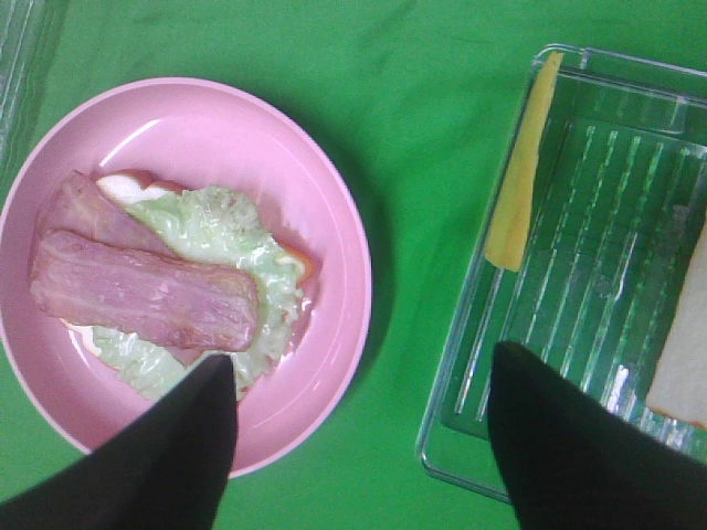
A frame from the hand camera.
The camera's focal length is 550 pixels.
[request] quick check: point x=544, y=384 or point x=407, y=184 closer to cam?
[reply] Point x=544, y=384
[request] Camera-to-point x=284, y=22 range?
[reply] 30.5 centimetres
[request] Point x=544, y=384 and point x=284, y=22: distance?
[reply] 26.4 centimetres
[request] Based on this photo, what's the distance between point x=1, y=161 and point x=533, y=476?
[reply] 35.1 centimetres
